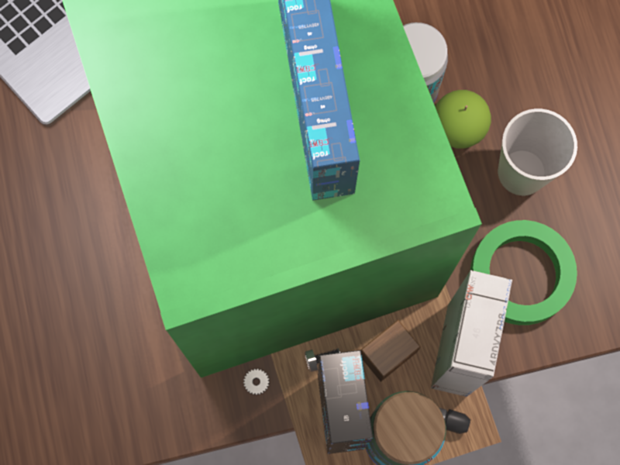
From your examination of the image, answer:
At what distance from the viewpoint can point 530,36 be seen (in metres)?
1.297

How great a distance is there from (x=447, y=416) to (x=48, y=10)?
25.07 inches

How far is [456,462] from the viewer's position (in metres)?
1.930

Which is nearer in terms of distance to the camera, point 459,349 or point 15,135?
point 459,349

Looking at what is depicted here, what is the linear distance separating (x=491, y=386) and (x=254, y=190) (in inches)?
44.81

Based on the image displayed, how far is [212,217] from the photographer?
3.016ft

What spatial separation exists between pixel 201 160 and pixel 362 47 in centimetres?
16.8

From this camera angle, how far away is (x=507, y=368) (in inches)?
47.35

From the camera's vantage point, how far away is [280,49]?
37.63 inches

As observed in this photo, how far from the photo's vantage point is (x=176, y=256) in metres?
0.911

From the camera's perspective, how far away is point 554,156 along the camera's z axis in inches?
48.00

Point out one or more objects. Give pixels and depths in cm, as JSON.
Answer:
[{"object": "jar", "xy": [406, 430], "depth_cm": 104.8}, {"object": "box", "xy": [344, 402], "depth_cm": 102.6}]

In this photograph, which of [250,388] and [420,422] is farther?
[250,388]

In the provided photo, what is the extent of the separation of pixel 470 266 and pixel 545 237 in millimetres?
86

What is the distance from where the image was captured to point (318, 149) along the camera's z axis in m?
0.840

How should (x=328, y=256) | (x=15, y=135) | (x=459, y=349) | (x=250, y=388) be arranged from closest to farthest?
1. (x=328, y=256)
2. (x=459, y=349)
3. (x=250, y=388)
4. (x=15, y=135)

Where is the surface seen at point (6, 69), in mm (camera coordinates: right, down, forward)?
(-341, -183, 1271)

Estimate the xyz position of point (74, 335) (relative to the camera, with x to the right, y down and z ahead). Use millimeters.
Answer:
(-252, 111, 1209)
